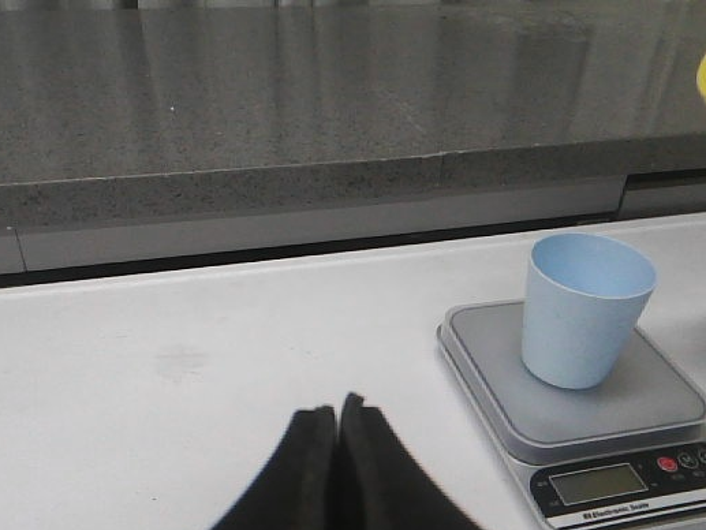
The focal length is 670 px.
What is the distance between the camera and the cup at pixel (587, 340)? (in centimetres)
40.8 cm
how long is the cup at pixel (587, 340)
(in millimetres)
101 mm
